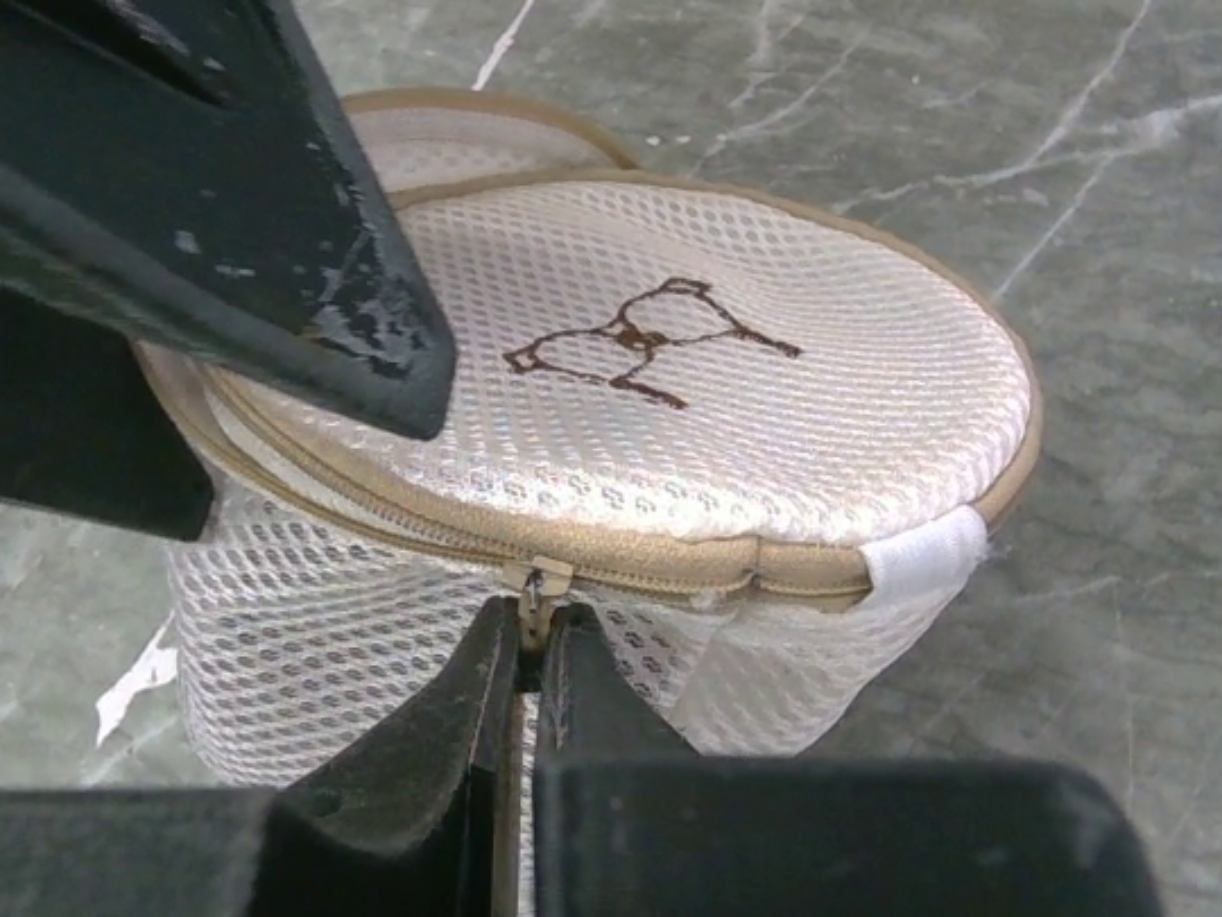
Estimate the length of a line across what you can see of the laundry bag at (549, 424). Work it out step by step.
True size: about 14.2 cm
Opposite edges: (198, 446), (1036, 395)
Size in the image = sqrt((1036 - 198)^2 + (446 - 395)^2) = 840 px
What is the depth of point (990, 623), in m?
0.283
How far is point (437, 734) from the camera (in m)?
0.092
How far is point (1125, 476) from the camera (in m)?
0.296
